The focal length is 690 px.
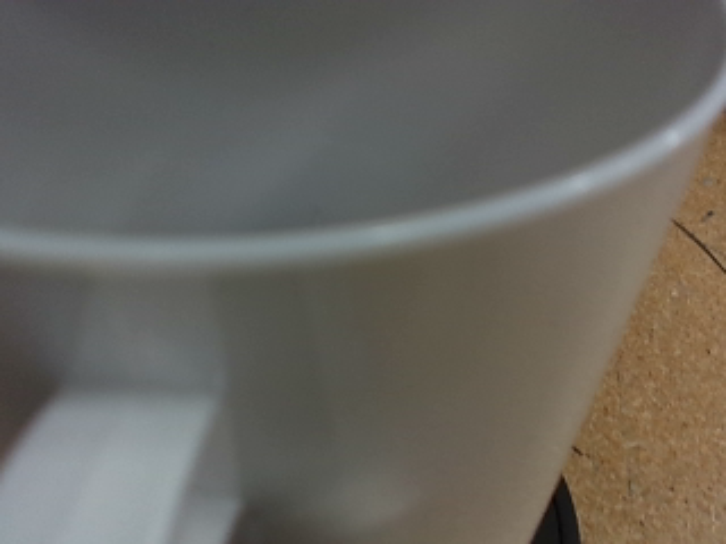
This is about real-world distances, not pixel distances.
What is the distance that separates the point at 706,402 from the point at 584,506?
6.7 centimetres

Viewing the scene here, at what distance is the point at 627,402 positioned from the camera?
0.813 feet

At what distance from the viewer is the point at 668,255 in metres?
0.310

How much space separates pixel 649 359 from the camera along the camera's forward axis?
26.3 cm

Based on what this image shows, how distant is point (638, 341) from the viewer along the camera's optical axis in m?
0.270

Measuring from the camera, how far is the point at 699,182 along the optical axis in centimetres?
35.3

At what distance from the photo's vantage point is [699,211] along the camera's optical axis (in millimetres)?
334

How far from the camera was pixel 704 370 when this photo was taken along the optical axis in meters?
0.259

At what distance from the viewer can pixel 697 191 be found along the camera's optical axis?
13.70 inches

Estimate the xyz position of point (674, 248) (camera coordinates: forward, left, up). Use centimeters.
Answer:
(31.4, -13.5, 1.0)

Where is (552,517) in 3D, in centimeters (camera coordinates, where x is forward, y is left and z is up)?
(18.2, -4.6, -6.4)

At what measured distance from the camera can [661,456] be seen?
0.757 feet

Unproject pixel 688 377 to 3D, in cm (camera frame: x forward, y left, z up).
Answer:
(25.7, -11.5, -3.9)
